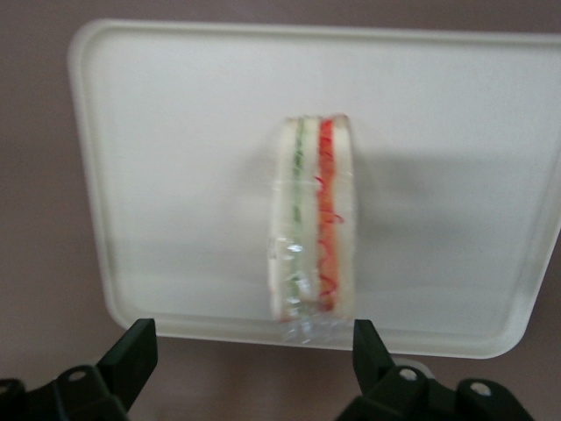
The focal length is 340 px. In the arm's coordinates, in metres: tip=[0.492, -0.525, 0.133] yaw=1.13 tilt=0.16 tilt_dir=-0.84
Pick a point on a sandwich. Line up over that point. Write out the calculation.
Sandwich: pixel (312, 228)
Where the gripper would land: (266, 283)
Gap right in the image ≈ 0.026 m
Gap up in the image ≈ 0.034 m
Image right, in the arm's axes = (cos(yaw), sin(yaw)) = (cos(1.13), sin(1.13)) = (0.427, 0.904)
Image up, in the arm's axes = (-sin(yaw), cos(yaw)) = (-0.904, 0.427)
Move = gap right × image right + gap up × image up = 0.026 × (0.427, 0.904) + 0.034 × (-0.904, 0.427) = (-0.020, 0.038) m
Goal = tip + move = (0.492, -0.525) + (-0.020, 0.038) = (0.472, -0.487) m
Length of the move = √((-0.020)² + 0.038²) = 0.043 m
Lined up before the move (within 0.02 m)? 0.043 ≥ 0.02, so no
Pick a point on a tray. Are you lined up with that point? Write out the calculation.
Tray: pixel (157, 132)
Where the gripper would land: (266, 283)
Gap right in the image ≈ -0.094 m
Gap up in the image ≈ 0.080 m
Image right, in the arm's axes = (cos(yaw), sin(yaw)) = (cos(1.13), sin(1.13)) = (0.427, 0.904)
Image up, in the arm's axes = (-sin(yaw), cos(yaw)) = (-0.904, 0.427)
Move = gap right × image right + gap up × image up = -0.094 × (0.427, 0.904) + 0.080 × (-0.904, 0.427) = (-0.112, -0.051) m
Goal = tip + move = (0.492, -0.525) + (-0.112, -0.051) = (0.380, -0.576) m
Length of the move = √((-0.112)² + (-0.051)²) = 0.123 m
Lined up (within 0.02 m)? 0.123 ≥ 0.02, so no
